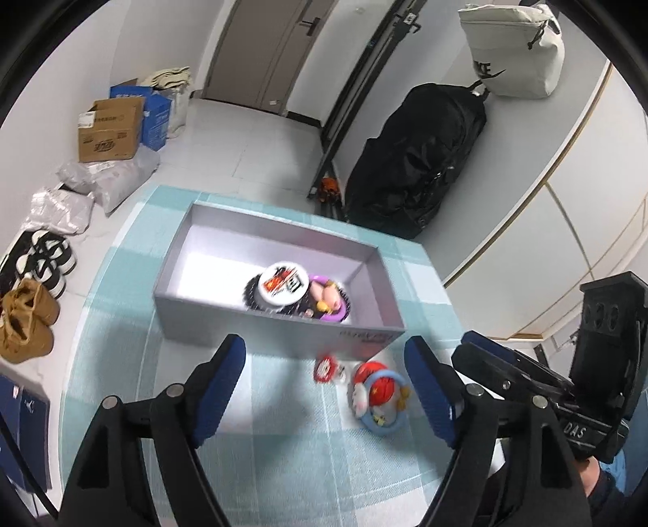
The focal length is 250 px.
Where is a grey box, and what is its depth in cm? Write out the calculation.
Position in the image: (219, 247)
Opposite edges: (270, 355), (295, 224)
Size in the image = sqrt((295 - 270)**2 + (355 - 224)**2) = 133 px
True size ~ 11.2 cm
Depth = focal length * true size / size in the image = 250 * 11.2 / 133 = 21.1 cm
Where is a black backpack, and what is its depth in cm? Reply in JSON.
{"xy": [403, 172], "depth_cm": 47.3}
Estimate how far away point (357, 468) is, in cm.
15.1
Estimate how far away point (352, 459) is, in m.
0.15
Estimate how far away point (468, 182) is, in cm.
46.2
